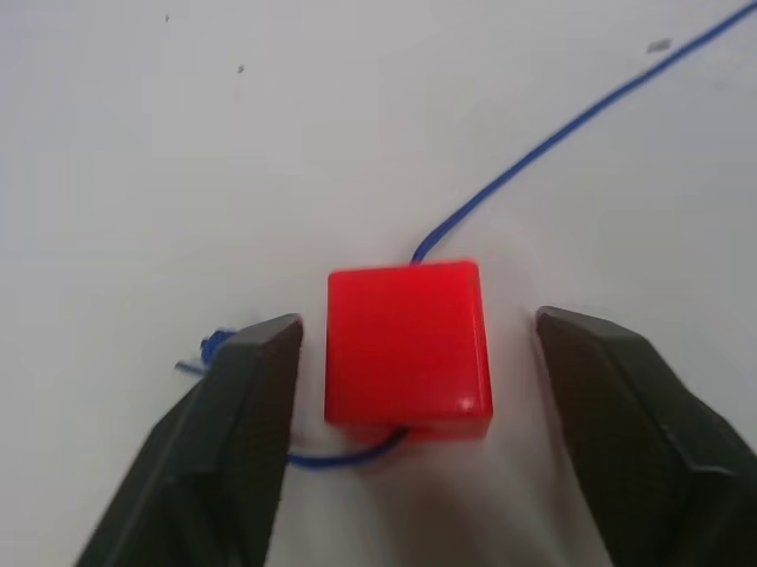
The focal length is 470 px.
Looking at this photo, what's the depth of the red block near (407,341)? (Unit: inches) 3.5
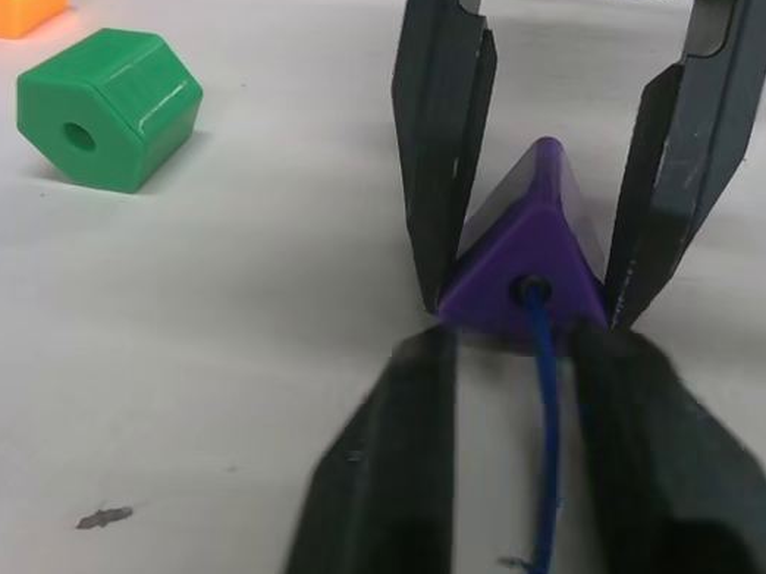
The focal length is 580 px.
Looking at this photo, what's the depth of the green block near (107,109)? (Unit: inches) 5.0
